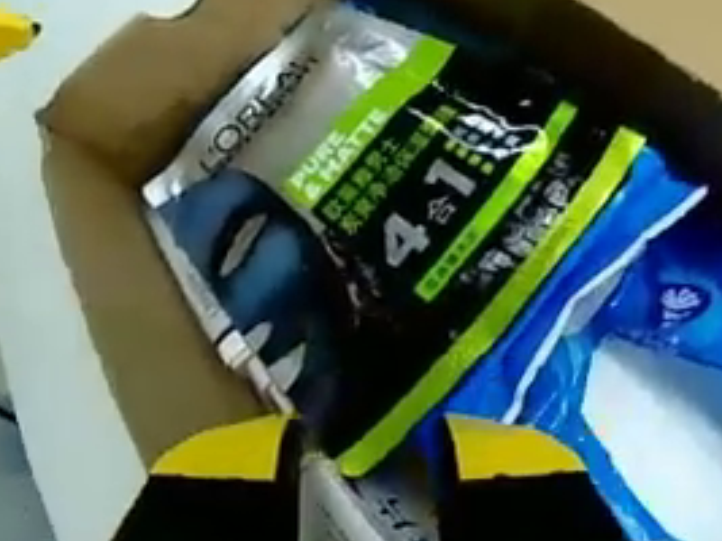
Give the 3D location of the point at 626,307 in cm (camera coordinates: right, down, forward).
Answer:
(7.2, 1.2, 14.5)

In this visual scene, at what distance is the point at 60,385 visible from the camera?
25.6 centimetres

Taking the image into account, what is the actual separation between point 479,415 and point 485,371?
1.1cm

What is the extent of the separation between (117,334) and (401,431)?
8.3 centimetres

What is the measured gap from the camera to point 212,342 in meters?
0.20

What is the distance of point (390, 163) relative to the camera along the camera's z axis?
0.17 metres

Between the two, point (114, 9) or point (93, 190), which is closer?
point (93, 190)

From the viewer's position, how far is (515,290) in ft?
0.45

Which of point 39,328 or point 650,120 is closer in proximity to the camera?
point 650,120

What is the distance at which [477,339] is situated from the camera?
0.14 metres

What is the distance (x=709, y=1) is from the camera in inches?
5.22

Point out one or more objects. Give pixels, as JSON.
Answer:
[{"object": "blue bag", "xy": [717, 396]}]

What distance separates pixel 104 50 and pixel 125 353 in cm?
11.9

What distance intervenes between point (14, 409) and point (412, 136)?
256mm

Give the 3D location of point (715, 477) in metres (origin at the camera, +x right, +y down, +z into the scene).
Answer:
(0.103, 0.067, 0.138)

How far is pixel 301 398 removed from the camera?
0.16 meters

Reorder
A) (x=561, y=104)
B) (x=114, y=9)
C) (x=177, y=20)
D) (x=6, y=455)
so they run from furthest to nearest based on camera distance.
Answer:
(x=114, y=9) → (x=6, y=455) → (x=177, y=20) → (x=561, y=104)

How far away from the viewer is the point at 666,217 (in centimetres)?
12.3
